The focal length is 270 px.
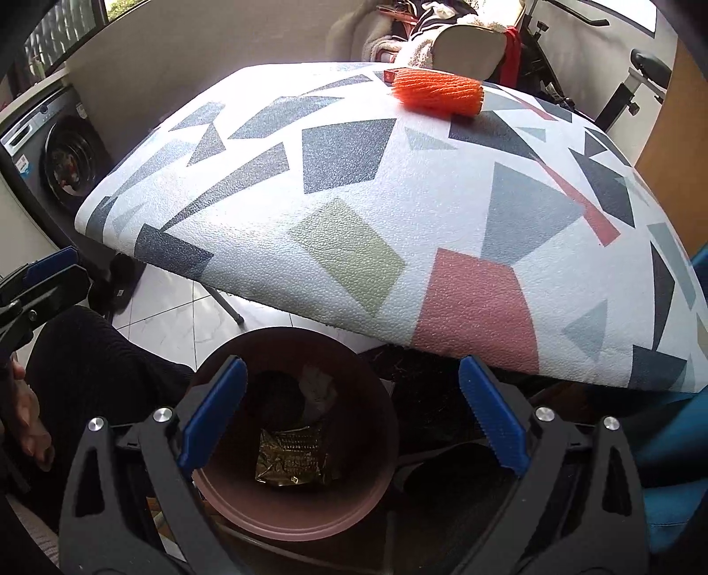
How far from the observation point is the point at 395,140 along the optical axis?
9.91 inches

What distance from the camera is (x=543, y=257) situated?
0.167 meters

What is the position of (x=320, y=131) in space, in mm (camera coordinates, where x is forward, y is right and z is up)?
(271, -39, 171)

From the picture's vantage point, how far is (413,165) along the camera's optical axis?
0.227 m

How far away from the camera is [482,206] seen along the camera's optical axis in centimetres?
19.6

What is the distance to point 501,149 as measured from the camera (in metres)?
0.245

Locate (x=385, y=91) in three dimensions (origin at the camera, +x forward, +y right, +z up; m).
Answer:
(0.340, 0.047, 0.294)

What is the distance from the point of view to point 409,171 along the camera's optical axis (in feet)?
0.728

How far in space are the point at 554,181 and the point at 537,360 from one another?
20.2 centimetres

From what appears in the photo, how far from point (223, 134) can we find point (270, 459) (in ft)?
1.532

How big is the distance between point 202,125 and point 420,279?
0.411 meters

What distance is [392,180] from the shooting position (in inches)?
8.49

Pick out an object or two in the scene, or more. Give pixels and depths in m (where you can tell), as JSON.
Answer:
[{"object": "bin", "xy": [292, 518]}, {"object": "white crumpled wad", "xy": [317, 389], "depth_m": 0.378}, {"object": "gold wrapper", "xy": [290, 460], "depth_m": 0.345}, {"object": "counter", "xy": [354, 199], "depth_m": 0.204}, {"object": "foam net", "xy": [437, 92]}]

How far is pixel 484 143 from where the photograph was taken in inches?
9.91

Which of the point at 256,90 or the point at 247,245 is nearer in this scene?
the point at 247,245

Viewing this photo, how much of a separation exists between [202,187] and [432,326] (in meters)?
0.248

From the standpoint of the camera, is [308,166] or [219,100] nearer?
[308,166]

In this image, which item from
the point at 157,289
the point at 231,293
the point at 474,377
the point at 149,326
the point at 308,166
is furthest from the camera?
the point at 157,289
